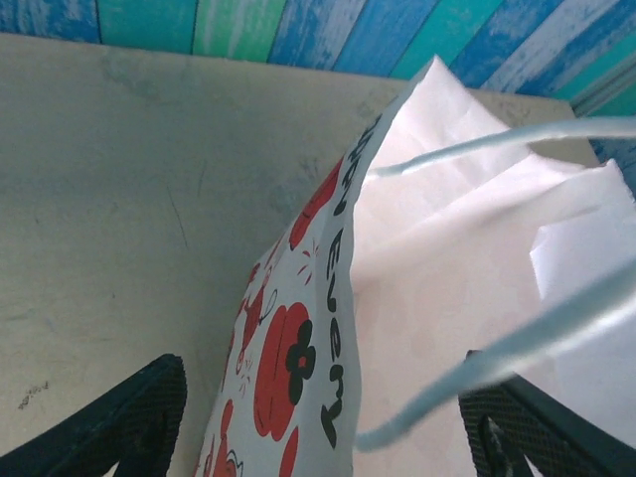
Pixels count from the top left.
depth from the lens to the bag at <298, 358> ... 14.9 cm
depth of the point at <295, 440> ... 13.0 cm
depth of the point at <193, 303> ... 33.9 cm
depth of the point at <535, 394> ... 6.9 cm
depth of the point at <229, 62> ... 45.8 cm
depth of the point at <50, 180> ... 33.2 cm
